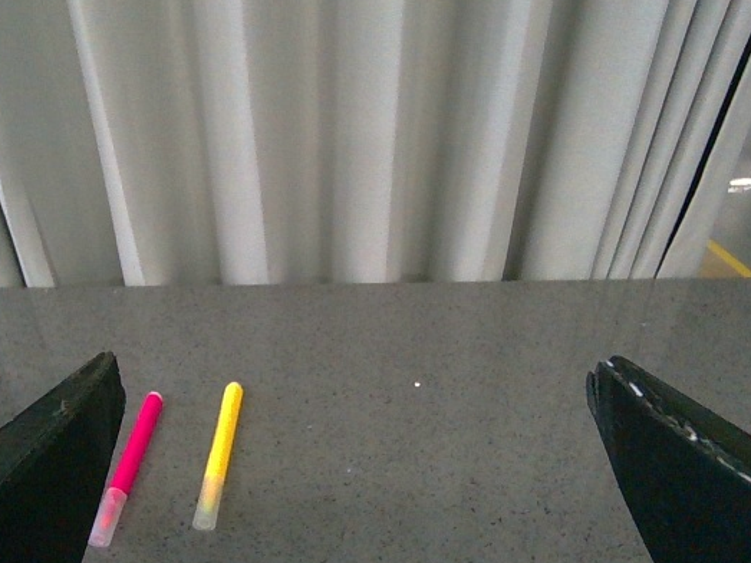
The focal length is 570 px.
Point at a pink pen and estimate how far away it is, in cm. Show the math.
Location: (125, 473)
Edges: (96, 546), (156, 393)
Apparent size = √((156 − 96)² + (546 − 393)²) = 164 px
Physical size ≈ 12.9 cm
Depth = focal length × physical size ÷ apparent size = 570 × 12.9 ÷ 164 = 44.8 cm
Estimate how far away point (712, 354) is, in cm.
53.7
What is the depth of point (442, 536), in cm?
37.8
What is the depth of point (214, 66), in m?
0.55
